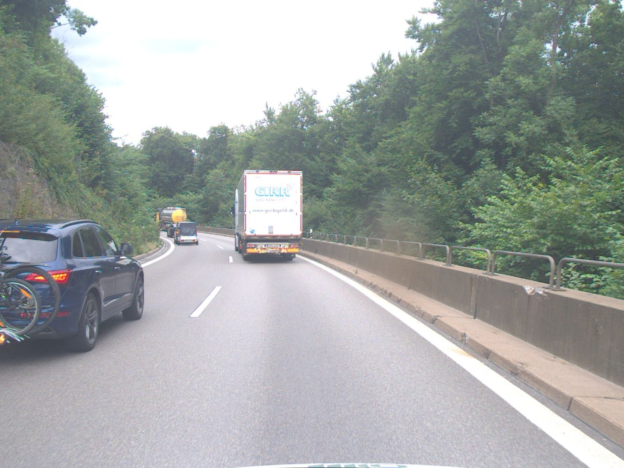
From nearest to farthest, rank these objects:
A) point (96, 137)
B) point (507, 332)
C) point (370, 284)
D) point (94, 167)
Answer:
point (507, 332)
point (370, 284)
point (94, 167)
point (96, 137)

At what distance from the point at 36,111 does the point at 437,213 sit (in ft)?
60.1

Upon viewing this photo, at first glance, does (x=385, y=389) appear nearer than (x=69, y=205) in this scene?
Yes

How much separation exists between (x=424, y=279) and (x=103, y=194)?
20.6m

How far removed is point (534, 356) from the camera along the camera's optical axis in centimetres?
710

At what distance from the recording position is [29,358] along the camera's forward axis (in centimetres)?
664

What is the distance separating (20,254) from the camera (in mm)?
5889

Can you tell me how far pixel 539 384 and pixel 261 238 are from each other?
21225mm

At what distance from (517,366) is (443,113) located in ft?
96.5

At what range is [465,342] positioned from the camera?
28.0ft

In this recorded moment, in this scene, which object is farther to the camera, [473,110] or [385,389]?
[473,110]

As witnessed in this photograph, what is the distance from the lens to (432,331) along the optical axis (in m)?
9.50

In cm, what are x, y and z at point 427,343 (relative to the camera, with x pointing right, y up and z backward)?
(158, -143, -858)

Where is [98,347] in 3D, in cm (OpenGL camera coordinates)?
(-278, -141, -827)

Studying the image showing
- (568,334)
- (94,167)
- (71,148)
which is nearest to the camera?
(568,334)

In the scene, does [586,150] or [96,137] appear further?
[96,137]

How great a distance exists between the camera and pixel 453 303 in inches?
468

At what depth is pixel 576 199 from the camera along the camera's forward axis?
65.2 feet

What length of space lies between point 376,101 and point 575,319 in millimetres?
53754

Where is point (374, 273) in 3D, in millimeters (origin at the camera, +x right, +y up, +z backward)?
(1999, -1198, -19897)

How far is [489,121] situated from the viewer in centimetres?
2966

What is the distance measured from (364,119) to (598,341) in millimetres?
63577

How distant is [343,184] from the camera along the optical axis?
59.8m
